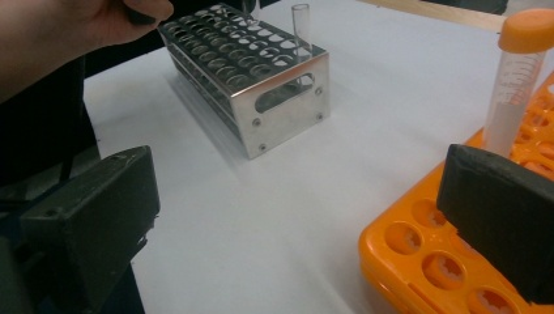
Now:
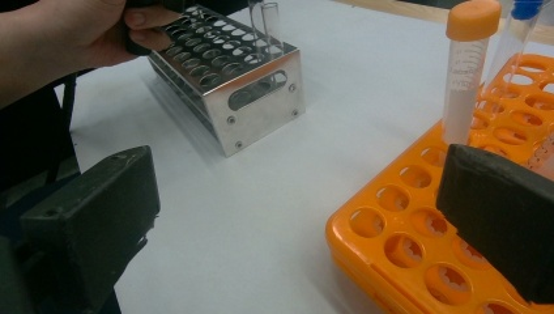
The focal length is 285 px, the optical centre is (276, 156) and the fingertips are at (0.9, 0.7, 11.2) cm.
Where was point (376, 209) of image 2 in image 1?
[412, 225]
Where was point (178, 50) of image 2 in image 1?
[203, 49]
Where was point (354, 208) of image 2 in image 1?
[389, 222]
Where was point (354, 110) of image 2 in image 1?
[381, 116]
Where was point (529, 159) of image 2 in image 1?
out of view
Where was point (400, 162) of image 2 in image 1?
[435, 176]
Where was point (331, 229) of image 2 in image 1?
[364, 243]
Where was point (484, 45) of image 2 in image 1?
[539, 57]
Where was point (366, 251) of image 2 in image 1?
[403, 269]
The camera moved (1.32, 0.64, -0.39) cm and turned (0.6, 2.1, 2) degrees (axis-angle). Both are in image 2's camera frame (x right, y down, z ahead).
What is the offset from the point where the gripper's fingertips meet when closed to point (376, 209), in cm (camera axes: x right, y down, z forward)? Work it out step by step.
In image 1: (412, 225)
Lens distortion: small
With the camera's turn undone = (412, 225) rotated by (-0.6, -2.1, -2) degrees = (402, 222)
Parallax in x = 402 - 376 = 26 px
Pixels from centre = 402 - 276 = 126 px
Depth = (focal length · move right - pixels from centre · move ahead) / parallax = (285 · 1.32 - 126 · (-0.39)) / 26 = (376.2 - (-49.14)) / 26 = 425.34 / 26 = 16.4 cm
Right of the camera = (x - centre x) · depth / focal length = (376 - 276) · 16.4 / 285 = 5.8 cm
Down from the camera = (y - centre y) · depth / focal length = (209 - 156) · 16.4 / 285 = 3.0 cm
From the fingertips = (right, down, depth) - fingertips = (5.8, 3.0, 16.4) - (0.9, 0.7, 11.2) = (4.9, 2.3, 5.2) cm
Is that point where the fingertips would close? no
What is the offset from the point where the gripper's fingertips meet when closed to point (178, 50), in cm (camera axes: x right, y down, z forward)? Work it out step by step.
In image 1: (203, 49)
Lens distortion: small, but the parallax is too slight for a reliable depth
Estimated depth ≈ 31.0 cm
Right of the camera ≈ -10.8 cm
Down from the camera ≈ -11.6 cm
From the fingertips = (right, down, depth) - fingertips = (-10.8, -11.6, 31.0) - (0.9, 0.7, 11.2) = (-11.7, -12.3, 19.8) cm
Is that point where the fingertips would close? no
